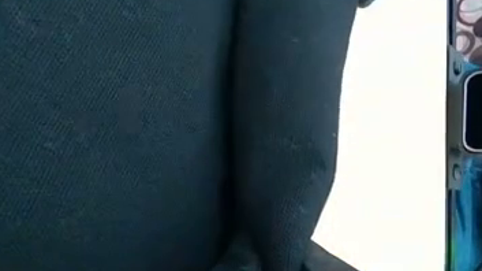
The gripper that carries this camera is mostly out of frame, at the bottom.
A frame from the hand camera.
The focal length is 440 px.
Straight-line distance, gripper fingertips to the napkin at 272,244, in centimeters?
1.6 cm from the fingertips.

